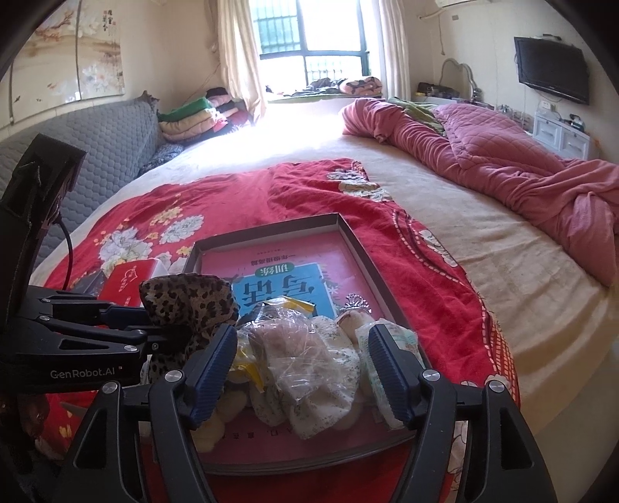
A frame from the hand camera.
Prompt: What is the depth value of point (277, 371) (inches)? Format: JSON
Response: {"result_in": 4.9}

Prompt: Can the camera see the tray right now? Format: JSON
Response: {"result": true}

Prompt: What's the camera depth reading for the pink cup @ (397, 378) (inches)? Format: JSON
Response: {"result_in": null}

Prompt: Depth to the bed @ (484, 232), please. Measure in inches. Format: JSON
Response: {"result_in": 12.8}

